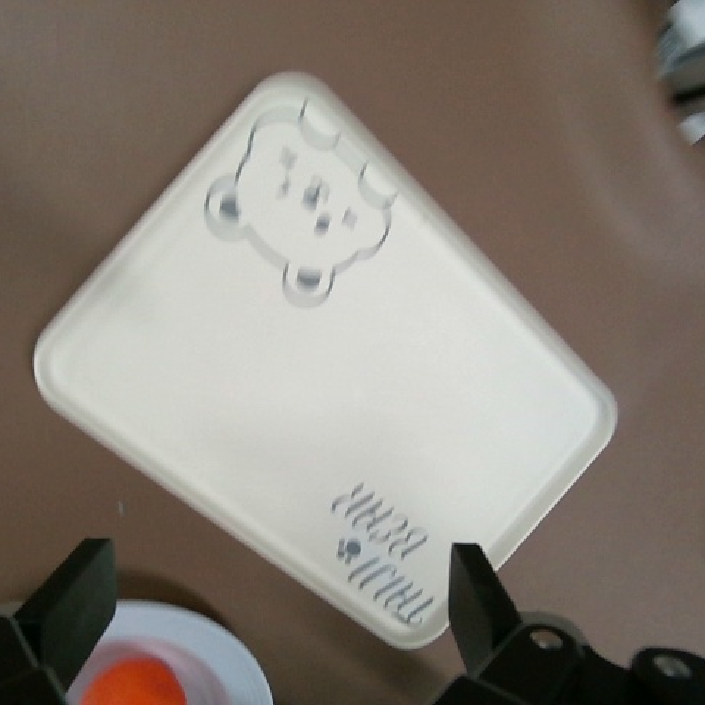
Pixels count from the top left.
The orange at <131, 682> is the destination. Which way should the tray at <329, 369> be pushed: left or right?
left
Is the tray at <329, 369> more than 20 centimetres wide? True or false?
true
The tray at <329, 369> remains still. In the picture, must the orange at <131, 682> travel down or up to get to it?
up
